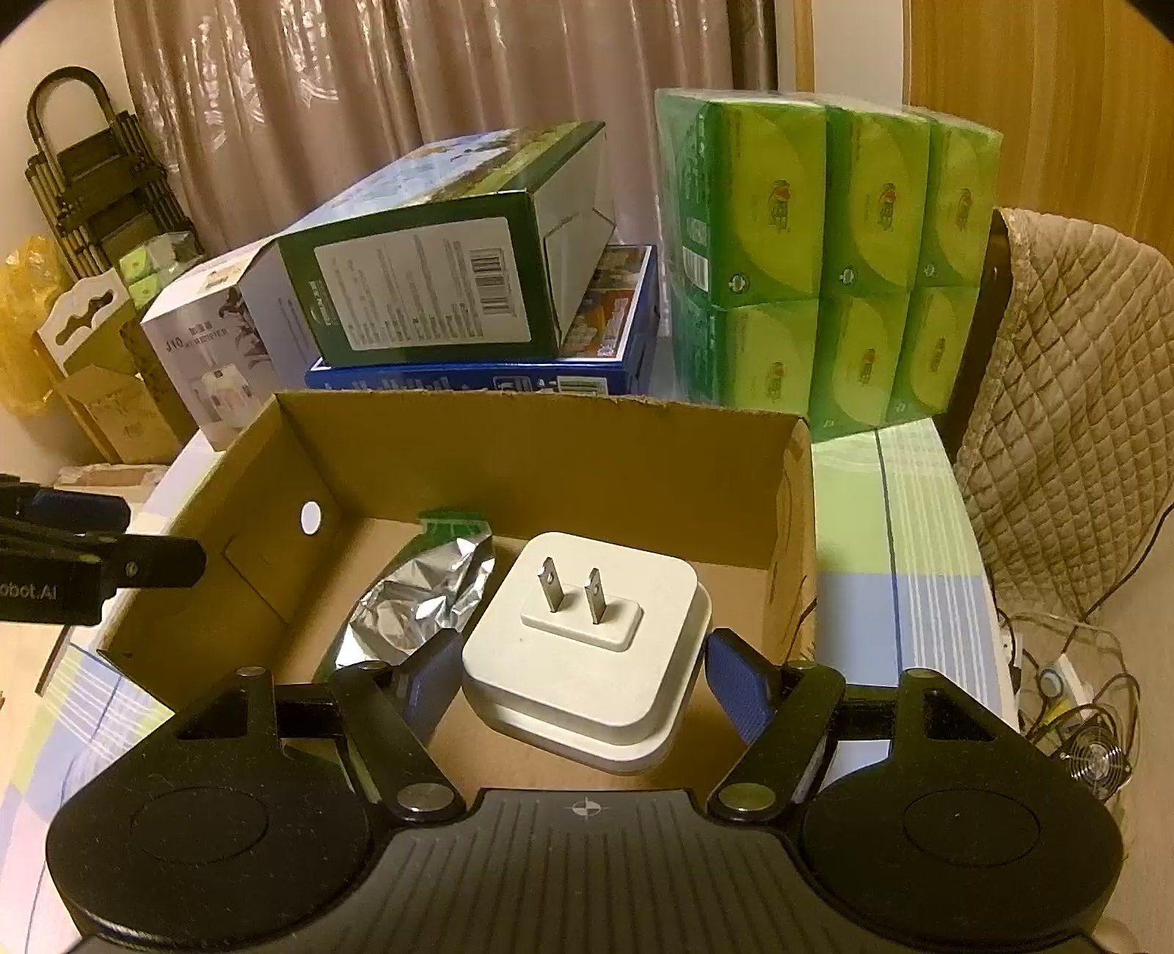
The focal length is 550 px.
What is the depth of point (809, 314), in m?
0.334
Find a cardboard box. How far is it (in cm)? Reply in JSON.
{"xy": [544, 441], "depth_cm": 30.3}
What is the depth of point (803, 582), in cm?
18.9
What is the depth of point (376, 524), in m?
0.407
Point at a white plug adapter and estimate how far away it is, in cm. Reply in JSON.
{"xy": [588, 654], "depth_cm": 12.4}
